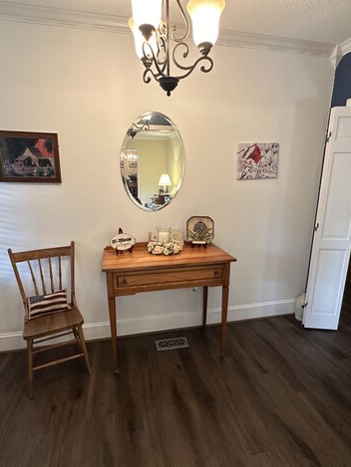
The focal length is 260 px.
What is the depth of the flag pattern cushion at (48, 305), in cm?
204.5
